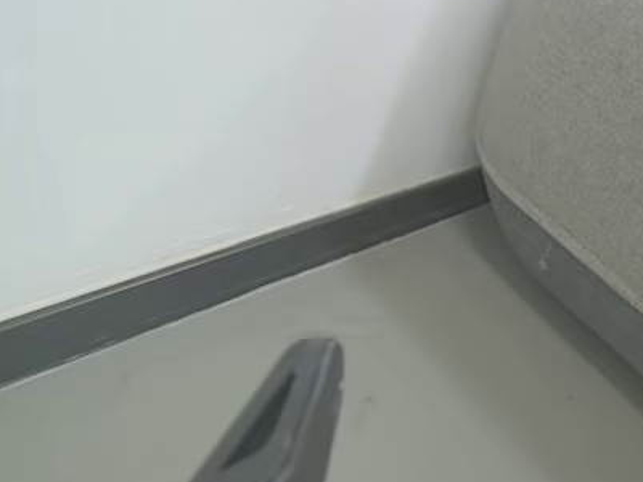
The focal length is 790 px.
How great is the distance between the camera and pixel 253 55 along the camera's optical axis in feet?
1.592

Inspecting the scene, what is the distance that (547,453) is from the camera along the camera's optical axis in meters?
0.512

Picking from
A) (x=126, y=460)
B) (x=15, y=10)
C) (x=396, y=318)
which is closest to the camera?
(x=15, y=10)

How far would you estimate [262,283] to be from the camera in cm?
60.3

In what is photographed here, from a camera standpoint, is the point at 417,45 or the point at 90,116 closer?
the point at 90,116

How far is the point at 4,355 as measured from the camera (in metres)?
0.508

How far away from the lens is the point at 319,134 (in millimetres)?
553

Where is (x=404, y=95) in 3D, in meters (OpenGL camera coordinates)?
(0.061, 0.103, -0.573)

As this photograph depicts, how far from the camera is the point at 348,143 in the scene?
57.2 centimetres

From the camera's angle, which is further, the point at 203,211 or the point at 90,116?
the point at 203,211

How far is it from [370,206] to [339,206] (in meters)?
0.029

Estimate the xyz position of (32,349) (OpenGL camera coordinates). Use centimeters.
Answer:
(-17.5, -6.9, -51.7)

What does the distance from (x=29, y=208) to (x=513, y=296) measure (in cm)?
35.5

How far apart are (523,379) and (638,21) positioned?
26.6 cm

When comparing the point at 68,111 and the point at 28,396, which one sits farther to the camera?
the point at 28,396

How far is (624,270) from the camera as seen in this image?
0.475m

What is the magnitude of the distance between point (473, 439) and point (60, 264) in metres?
0.282

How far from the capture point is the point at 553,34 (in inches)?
18.99

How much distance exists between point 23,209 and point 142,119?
8.0cm

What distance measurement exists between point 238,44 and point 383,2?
0.331 feet

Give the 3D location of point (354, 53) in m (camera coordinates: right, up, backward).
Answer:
(0.023, 0.120, -0.525)

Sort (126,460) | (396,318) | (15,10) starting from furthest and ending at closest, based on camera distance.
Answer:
(396,318) → (126,460) → (15,10)

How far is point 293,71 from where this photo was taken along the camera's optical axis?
0.509m
